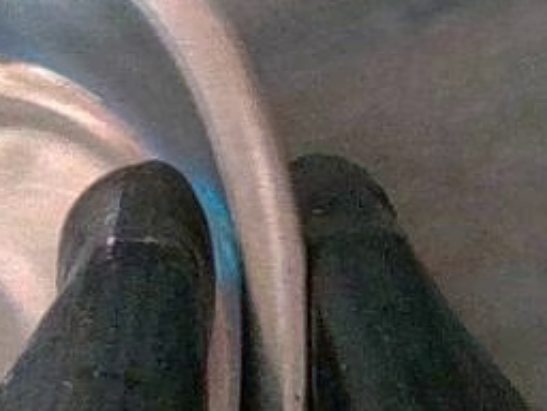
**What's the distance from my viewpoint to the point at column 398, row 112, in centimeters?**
Maybe 10 cm.

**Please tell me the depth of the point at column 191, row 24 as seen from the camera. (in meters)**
Maybe 0.10 m.

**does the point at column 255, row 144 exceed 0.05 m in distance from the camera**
yes

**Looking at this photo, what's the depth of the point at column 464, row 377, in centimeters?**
I'd estimate 7 cm.

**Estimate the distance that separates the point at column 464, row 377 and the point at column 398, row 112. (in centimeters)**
My estimate is 4 cm.

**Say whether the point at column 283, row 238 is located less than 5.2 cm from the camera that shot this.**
no

